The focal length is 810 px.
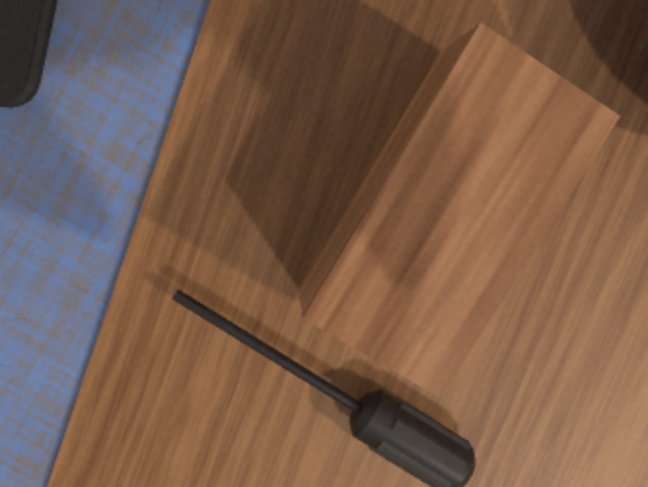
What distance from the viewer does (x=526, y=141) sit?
0.205 meters

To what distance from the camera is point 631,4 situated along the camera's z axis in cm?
25.2

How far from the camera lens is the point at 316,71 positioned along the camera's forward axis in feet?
0.817

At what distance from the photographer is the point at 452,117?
0.667 feet

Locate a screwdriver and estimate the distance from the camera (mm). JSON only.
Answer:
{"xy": [374, 417], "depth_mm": 242}

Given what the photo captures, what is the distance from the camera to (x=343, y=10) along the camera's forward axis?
9.76 inches

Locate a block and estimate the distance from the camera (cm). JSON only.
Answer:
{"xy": [454, 207], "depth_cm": 20.5}

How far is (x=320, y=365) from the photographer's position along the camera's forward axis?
25.7cm
